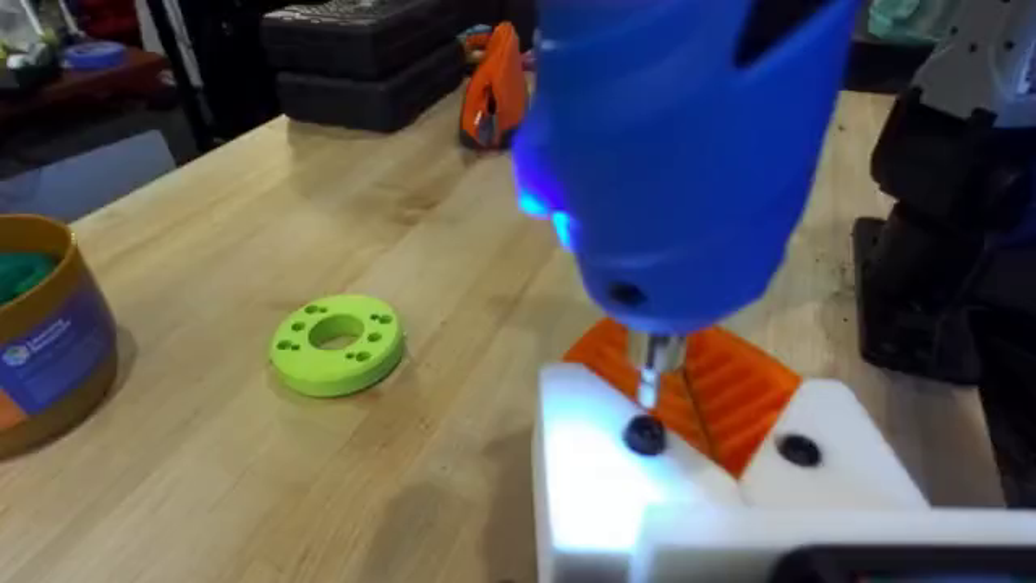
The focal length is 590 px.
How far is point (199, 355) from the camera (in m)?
0.418
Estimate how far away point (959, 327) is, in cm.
41.4
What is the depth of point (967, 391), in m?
0.382
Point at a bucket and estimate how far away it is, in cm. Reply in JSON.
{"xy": [49, 331], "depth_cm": 33.1}
